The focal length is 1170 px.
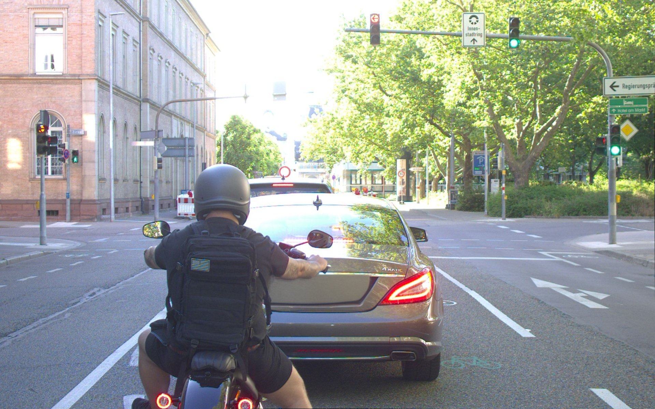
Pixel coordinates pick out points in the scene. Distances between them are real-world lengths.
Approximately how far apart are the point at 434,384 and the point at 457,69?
1989 inches

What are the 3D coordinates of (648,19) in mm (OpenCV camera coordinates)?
(13944, -7735, 50408)

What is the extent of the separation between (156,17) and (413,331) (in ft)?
179

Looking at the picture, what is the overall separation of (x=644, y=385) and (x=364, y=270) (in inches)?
103

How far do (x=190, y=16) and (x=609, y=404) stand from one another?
228 ft

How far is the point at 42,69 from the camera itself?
4837cm

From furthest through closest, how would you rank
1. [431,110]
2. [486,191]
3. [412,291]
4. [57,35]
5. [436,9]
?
[431,110]
[486,191]
[436,9]
[57,35]
[412,291]

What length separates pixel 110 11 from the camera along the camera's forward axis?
1942 inches

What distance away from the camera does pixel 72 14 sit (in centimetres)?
4841

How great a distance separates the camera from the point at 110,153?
4905 cm

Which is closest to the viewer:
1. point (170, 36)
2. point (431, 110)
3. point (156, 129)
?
point (156, 129)

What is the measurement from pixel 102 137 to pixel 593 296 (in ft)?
113

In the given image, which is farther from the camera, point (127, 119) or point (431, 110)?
point (431, 110)

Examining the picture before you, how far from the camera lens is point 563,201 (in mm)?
53929

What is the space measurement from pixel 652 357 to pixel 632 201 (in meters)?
42.8

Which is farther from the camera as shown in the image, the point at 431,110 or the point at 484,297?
the point at 431,110

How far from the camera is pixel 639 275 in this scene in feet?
69.8

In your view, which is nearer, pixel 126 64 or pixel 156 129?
pixel 126 64

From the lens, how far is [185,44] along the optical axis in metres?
71.7

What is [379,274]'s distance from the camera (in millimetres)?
8058

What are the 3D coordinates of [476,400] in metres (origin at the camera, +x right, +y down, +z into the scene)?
(1.08, 1.42, 8.34)

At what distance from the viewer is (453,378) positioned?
30.7 feet

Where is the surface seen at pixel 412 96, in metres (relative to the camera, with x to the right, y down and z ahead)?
(5.33, -6.35, 71.76)
